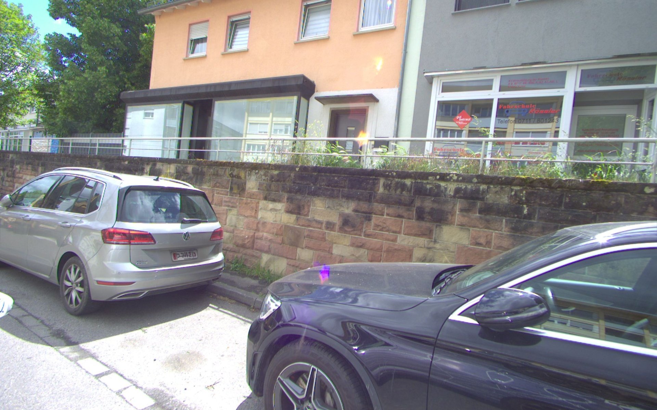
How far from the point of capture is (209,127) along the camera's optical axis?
1249 cm

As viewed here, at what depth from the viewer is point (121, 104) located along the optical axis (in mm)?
15345

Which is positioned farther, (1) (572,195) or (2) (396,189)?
(2) (396,189)

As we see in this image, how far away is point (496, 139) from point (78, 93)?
16.0 m

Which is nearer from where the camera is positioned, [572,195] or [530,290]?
[530,290]

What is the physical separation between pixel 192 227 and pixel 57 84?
736 inches

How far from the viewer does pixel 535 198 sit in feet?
12.0

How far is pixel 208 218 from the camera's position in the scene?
4373 millimetres

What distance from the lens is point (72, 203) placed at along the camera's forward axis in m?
3.93

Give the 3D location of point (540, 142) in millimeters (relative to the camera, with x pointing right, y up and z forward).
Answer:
(2387, 778, 3828)

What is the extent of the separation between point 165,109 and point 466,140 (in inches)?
456

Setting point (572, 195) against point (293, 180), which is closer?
point (572, 195)

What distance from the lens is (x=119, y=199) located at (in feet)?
12.5

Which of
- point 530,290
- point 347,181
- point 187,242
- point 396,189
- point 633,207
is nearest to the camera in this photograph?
point 530,290

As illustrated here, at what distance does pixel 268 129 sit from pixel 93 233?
731cm

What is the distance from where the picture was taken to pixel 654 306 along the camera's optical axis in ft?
7.67

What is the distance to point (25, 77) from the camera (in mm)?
19269

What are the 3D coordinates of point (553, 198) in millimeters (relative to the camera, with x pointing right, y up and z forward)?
(2364, 161, 3566)

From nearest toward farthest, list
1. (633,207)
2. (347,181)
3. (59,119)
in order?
1. (633,207)
2. (347,181)
3. (59,119)

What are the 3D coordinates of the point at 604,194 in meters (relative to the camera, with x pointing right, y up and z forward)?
(2.73, 0.18, 3.36)

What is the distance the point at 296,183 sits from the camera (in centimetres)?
528

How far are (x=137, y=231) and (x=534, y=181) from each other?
431cm

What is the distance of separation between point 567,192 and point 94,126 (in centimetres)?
1863
